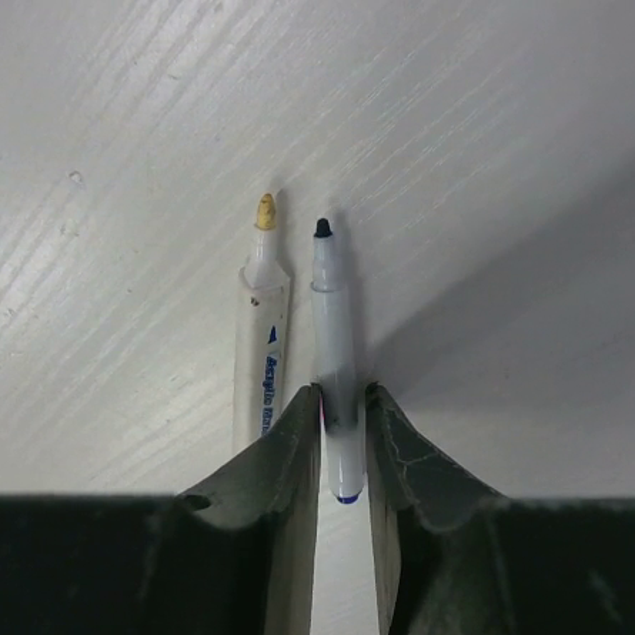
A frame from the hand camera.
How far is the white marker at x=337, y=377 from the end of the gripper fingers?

0.9cm

